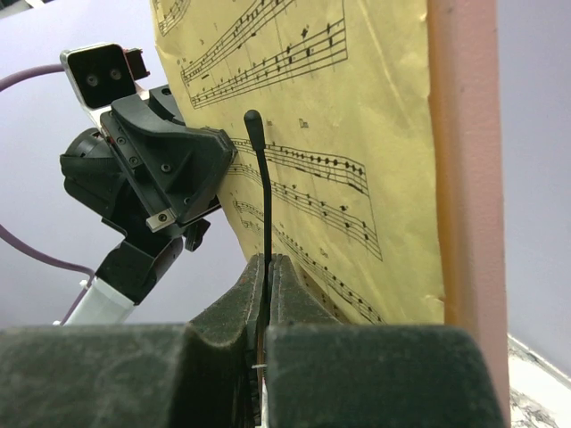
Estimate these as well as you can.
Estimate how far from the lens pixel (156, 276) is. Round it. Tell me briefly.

From the lens, pixel (156, 276) is about 0.36 m away.

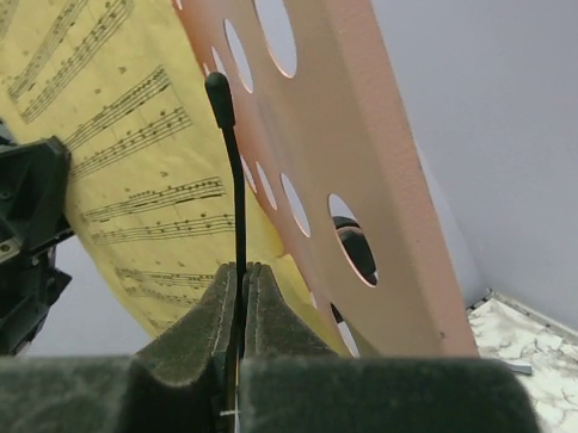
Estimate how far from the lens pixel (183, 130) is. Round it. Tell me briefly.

From the lens, pixel (183, 130) is about 0.20 m away.

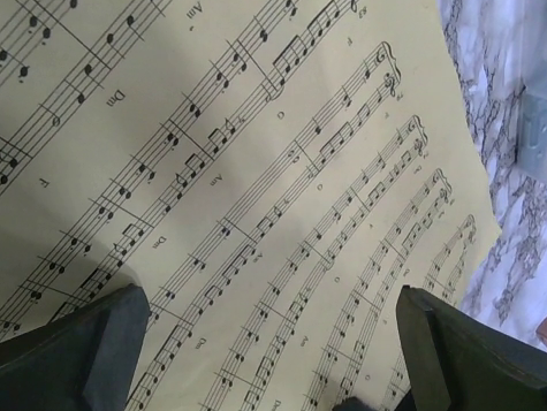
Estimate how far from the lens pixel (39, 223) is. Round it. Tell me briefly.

From the lens, pixel (39, 223) is about 0.12 m away.

